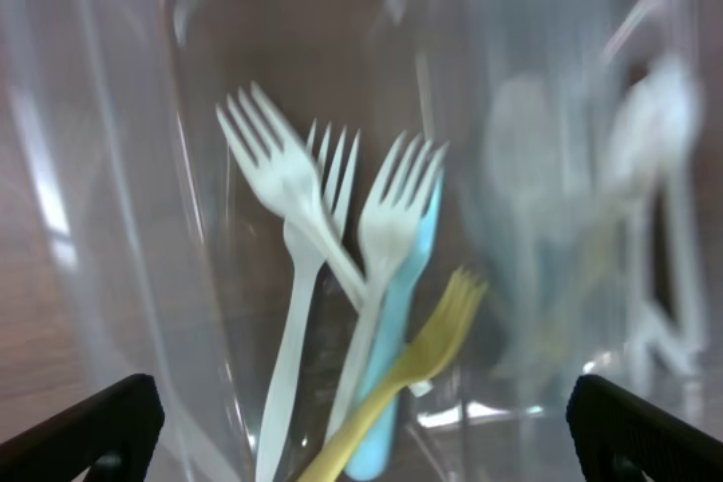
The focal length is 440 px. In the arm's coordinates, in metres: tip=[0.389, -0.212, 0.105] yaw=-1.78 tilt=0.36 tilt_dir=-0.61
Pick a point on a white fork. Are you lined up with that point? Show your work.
White fork: at (392, 212)
Where the gripper would land: (332, 283)
Error right in the image ~ 0.029 m
Error up in the image ~ 0.034 m
Image right, in the arm's axes = (cos(yaw), sin(yaw)) = (cos(-1.78), sin(-1.78)) = (-0.208, -0.978)
Image up, in the arm's axes = (-sin(yaw), cos(yaw)) = (0.978, -0.208)
Move = error right * image right + error up * image up = 0.029 * (-0.208, -0.978) + 0.034 * (0.978, -0.208) = (0.027, -0.035) m
Target = tip + move = (0.389, -0.212) + (0.027, -0.035) = (0.416, -0.247) m
Distance to move = sqrt(0.027**2 + (-0.035)**2) = 0.044 m
Lined up (within 0.02 m)? 0.044 >= 0.02, so no
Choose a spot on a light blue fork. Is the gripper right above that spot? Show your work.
Light blue fork: at (370, 459)
Where the gripper would land: (332, 283)
Error right in the image ~ 0.019 m
Error up in the image ~ -0.093 m
Image right, in the arm's axes = (cos(yaw), sin(yaw)) = (cos(-1.78), sin(-1.78)) = (-0.208, -0.978)
Image up, in the arm's axes = (-sin(yaw), cos(yaw)) = (0.978, -0.208)
Move = error right * image right + error up * image up = 0.019 * (-0.208, -0.978) + (-0.093) * (0.978, -0.208) = (-0.095, 0.001) m
Target = tip + move = (0.389, -0.212) + (-0.095, 0.001) = (0.294, -0.211) m
Distance to move = sqrt((-0.095)**2 + 0.001**2) = 0.095 m
Lined up (within 0.02 m)? 0.095 >= 0.02, so no
